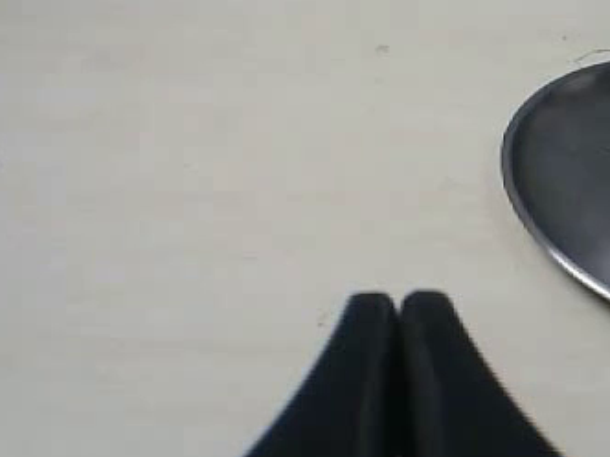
The distance from the camera to pixel x=508, y=285 is 14.2 inches.
The distance from the camera to pixel x=195, y=43 is 20.4 inches.
The distance from the camera to pixel x=498, y=59 is 19.3 inches.
The distance from the camera to pixel x=45, y=153 is 17.5 inches.
